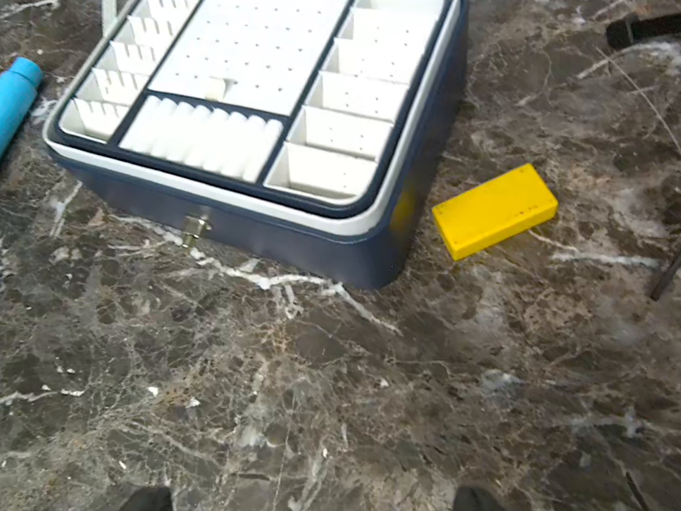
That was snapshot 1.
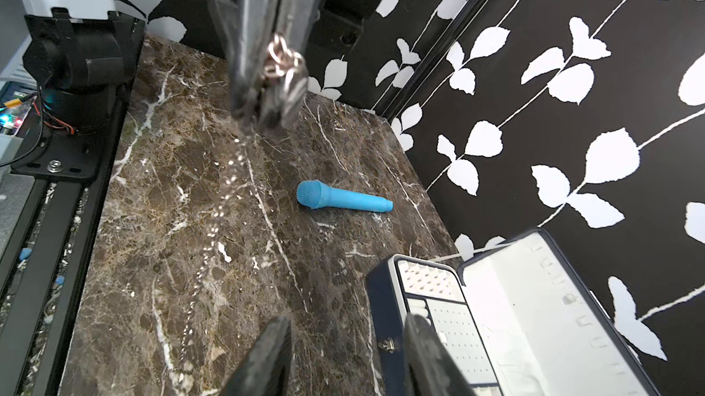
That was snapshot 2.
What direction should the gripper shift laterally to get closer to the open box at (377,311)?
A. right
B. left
A
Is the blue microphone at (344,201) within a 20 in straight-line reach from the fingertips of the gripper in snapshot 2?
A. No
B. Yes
B
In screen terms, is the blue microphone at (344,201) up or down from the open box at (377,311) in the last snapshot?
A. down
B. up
B
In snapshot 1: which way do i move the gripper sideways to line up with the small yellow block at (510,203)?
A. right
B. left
A
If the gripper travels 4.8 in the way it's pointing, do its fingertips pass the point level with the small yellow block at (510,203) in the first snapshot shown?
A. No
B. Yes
A
